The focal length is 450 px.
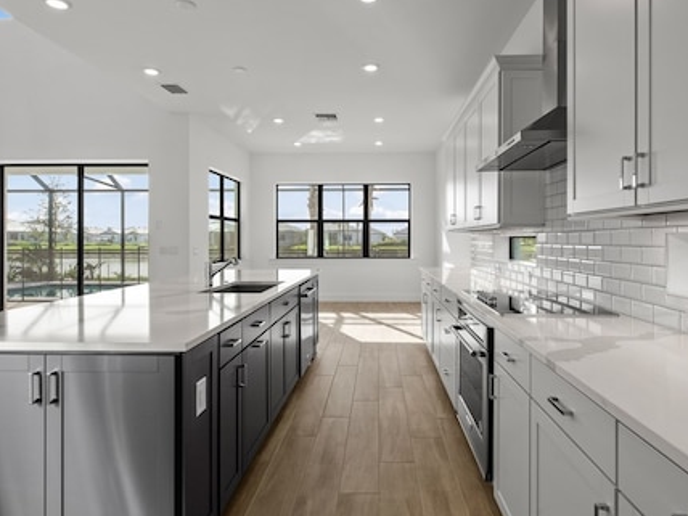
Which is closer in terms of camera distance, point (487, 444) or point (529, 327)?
point (529, 327)

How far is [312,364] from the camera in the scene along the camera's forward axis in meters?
4.35

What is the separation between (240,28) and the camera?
3.38m

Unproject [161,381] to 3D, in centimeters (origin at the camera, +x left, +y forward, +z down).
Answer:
(62, 160, 42)

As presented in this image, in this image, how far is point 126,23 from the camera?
3358mm

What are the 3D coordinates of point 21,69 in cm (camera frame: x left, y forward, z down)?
(420, 605, -248)

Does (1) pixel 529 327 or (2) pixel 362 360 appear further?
(2) pixel 362 360

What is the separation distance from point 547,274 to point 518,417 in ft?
4.95

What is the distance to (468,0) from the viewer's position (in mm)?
2886

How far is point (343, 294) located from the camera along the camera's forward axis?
838cm

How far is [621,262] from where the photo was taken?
77.6 inches

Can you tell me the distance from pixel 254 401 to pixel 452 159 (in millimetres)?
3101

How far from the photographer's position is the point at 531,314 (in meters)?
2.07

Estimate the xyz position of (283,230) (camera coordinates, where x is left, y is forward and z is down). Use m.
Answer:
(1.12, 8.54, -0.53)

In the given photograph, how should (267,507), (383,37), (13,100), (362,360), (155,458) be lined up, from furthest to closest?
(13,100)
(362,360)
(383,37)
(267,507)
(155,458)

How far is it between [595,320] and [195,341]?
162 centimetres

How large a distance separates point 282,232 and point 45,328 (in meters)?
6.74

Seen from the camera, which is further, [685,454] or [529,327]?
[529,327]

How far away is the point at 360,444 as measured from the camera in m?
2.70

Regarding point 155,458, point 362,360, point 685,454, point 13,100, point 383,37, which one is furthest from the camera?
point 13,100

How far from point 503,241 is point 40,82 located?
6182mm

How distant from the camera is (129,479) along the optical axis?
1.62 metres

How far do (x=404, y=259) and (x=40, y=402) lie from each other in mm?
7003
